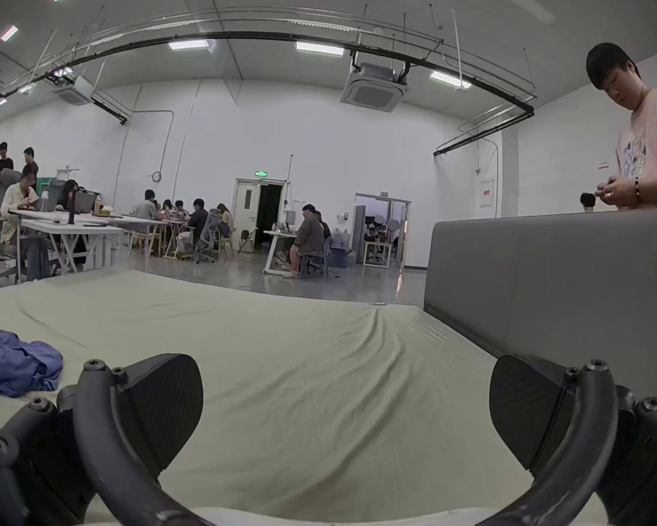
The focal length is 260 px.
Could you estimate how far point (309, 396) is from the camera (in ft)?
1.786

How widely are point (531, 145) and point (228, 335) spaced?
8.620m

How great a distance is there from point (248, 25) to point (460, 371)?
6633 mm

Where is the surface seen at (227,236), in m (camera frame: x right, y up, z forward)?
(-2.205, 0.535, 5.285)

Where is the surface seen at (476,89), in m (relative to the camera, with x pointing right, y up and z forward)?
(4.008, 4.613, 5.047)

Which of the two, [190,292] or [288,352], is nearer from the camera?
[288,352]

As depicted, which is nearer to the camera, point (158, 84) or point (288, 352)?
point (288, 352)

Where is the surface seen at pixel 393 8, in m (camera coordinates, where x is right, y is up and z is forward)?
(1.165, 4.749, 3.059)

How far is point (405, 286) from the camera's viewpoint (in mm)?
4946

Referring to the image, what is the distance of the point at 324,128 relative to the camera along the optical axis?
6730 mm

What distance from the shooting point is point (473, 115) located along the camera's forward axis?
252.75 inches

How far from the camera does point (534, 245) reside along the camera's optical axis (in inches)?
24.88

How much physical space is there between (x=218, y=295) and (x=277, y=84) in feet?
25.028

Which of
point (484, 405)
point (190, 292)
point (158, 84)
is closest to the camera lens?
point (484, 405)

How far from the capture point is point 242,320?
37.38 inches

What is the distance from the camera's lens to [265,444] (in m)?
0.377

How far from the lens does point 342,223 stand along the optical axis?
23.366ft

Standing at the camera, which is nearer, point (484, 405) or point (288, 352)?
point (484, 405)

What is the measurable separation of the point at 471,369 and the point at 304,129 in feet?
24.289

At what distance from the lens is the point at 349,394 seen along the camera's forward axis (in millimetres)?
569

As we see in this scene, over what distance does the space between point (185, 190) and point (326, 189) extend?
4165mm

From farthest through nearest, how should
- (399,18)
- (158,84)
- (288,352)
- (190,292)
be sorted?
(158,84) → (399,18) → (190,292) → (288,352)

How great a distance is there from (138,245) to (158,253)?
766 mm
